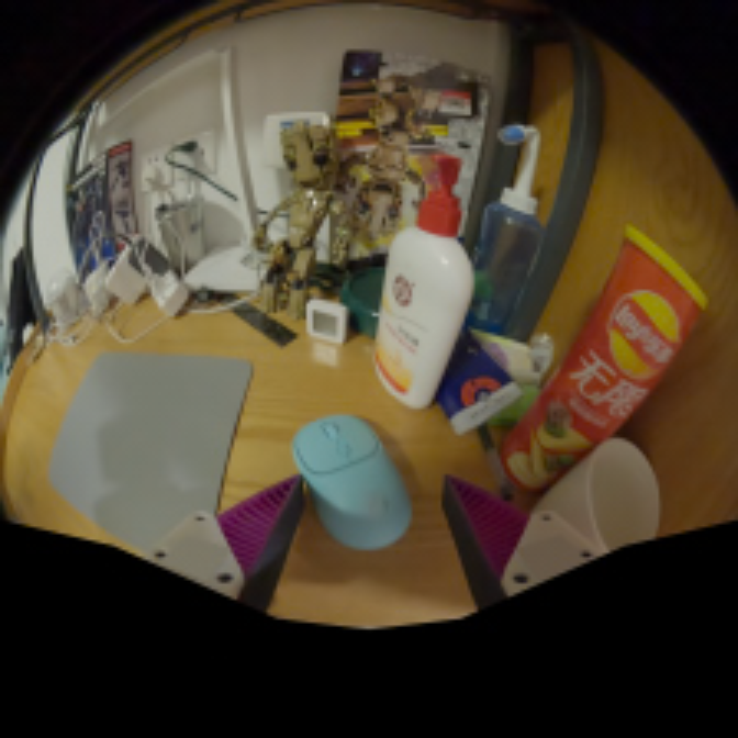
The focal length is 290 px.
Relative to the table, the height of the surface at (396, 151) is 7.6 in.
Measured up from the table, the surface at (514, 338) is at 0.8 in.
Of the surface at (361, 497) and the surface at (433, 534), the surface at (433, 534) is lower.
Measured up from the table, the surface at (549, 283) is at 4.1 in.
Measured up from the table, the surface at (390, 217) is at 3.8 in.
